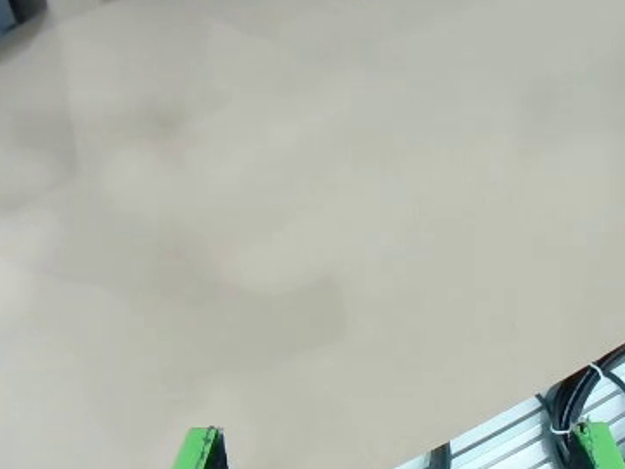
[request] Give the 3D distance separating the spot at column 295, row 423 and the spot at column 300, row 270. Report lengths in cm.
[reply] 8.8 cm
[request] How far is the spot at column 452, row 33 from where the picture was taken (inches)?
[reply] 11.8 in
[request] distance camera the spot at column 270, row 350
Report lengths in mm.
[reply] 324 mm
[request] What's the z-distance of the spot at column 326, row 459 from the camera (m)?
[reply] 0.343 m
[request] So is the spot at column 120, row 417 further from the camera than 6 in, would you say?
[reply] yes
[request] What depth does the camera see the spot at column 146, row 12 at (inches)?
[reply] 11.0 in
